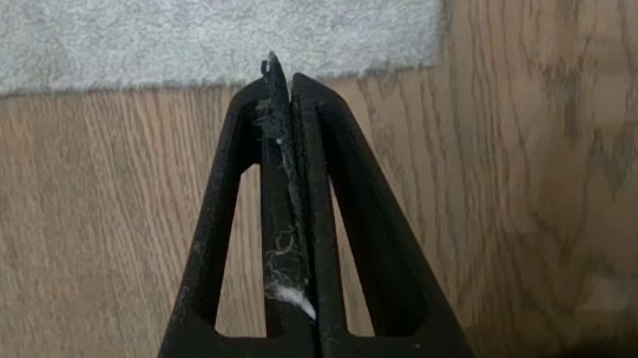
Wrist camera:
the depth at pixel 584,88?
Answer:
About 518 mm
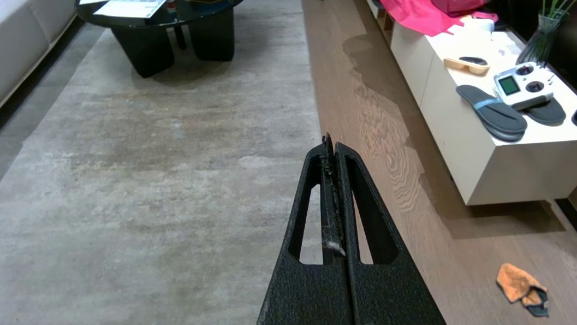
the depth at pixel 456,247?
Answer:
About 1243 mm
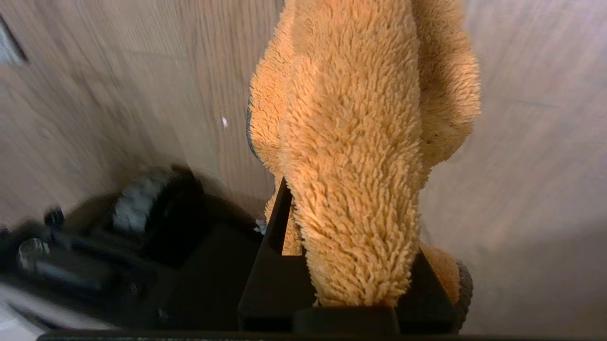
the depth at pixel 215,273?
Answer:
About 405 mm
